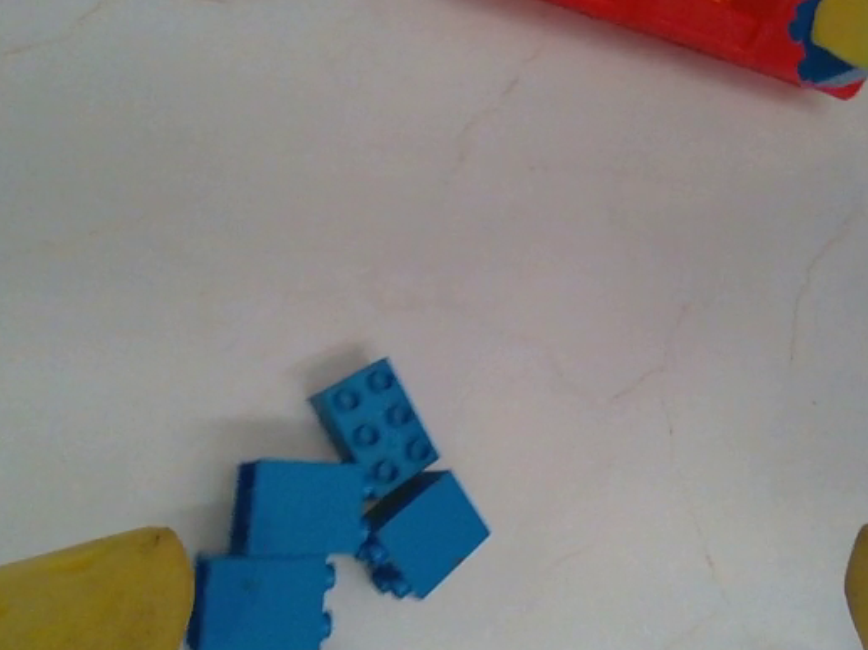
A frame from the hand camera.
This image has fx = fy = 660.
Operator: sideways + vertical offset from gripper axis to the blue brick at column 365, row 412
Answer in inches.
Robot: Move 2.3in to the left and 3.0in down.
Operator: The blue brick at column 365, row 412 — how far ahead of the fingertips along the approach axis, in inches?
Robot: The blue brick at column 365, row 412 is 5.8in ahead.
